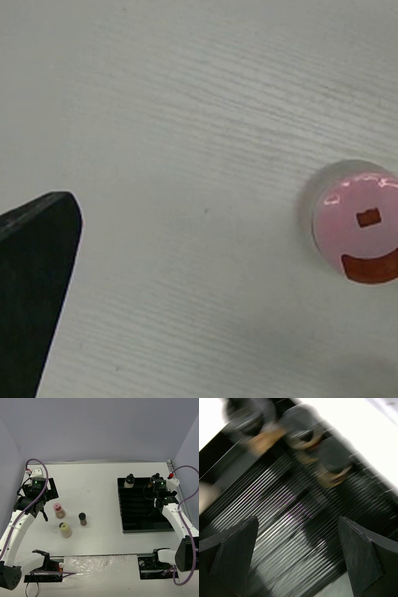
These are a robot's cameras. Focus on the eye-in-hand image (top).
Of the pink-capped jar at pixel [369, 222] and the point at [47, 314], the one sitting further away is the pink-capped jar at pixel [369, 222].
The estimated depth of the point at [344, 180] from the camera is 263 millimeters.
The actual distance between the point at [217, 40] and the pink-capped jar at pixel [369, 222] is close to 164 millimeters.
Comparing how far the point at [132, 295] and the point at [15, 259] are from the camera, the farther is the point at [132, 295].
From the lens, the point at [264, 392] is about 375 millimeters away.
